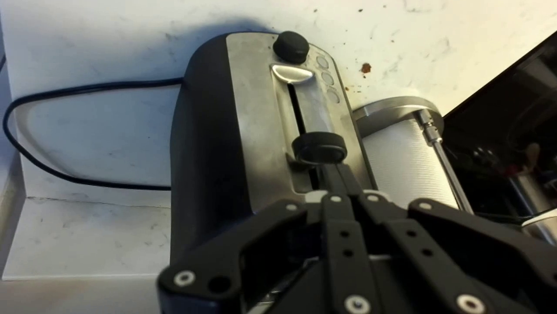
Depth reading at the surface at (469,291)?
(a) 0.07 m (b) 0.05 m
Answer: a
Please identify which of the surface at (179,124) and the dial @ (290,47) is nearest the camera.
(a) the dial @ (290,47) (b) the surface at (179,124)
Answer: a
Compute the depth of the surface at (246,66) in camera coordinates.
(a) 0.12 m (b) 0.24 m
Answer: b
Give an estimate of the distance between the surface at (147,184) and the dial @ (290,47).
(a) 0.32 m (b) 0.57 m
Answer: a
Estimate, in the real 3D scene, the distance from the surface at (388,233) to the surface at (333,17).
(a) 0.47 m (b) 0.24 m
Answer: b
Depth estimate for the surface at (48,31), please.
(a) 0.17 m (b) 0.26 m (c) 0.40 m (d) 0.11 m
Answer: b
Kindly provide the distance between the surface at (246,66) and the surface at (469,291).
(a) 0.11 m (b) 0.39 m (c) 0.75 m (d) 0.21 m
Answer: d
